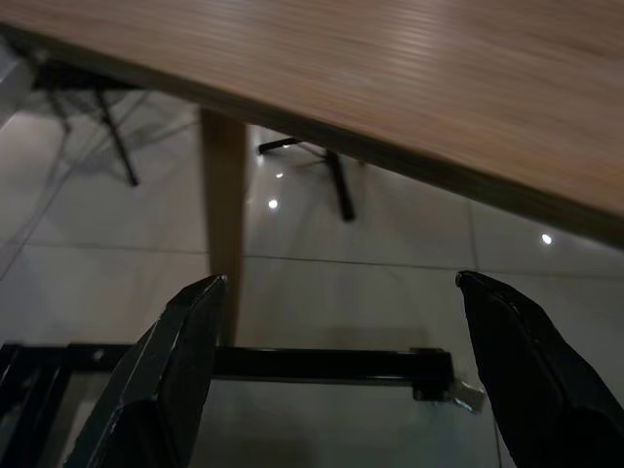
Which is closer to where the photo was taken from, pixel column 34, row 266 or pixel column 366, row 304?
Pixel column 366, row 304
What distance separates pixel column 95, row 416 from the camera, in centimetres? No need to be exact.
6 cm
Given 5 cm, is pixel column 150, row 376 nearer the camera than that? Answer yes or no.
No
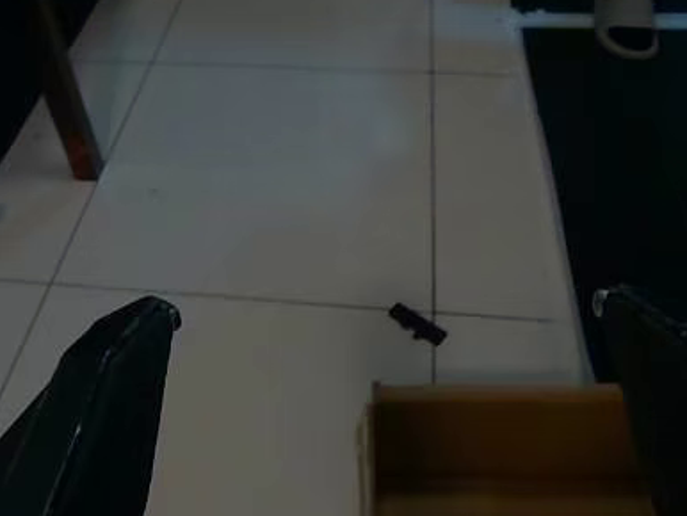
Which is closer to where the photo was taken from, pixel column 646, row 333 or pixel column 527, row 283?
Pixel column 646, row 333
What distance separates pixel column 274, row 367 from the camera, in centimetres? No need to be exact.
93 cm
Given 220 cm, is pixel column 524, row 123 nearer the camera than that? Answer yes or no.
Yes
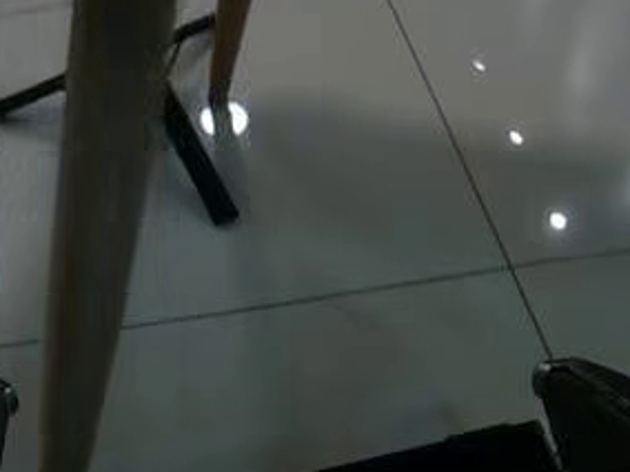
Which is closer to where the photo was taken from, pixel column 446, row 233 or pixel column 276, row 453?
Pixel column 276, row 453
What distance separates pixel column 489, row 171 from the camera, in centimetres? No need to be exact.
104 cm
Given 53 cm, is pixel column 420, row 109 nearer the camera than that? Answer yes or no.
No
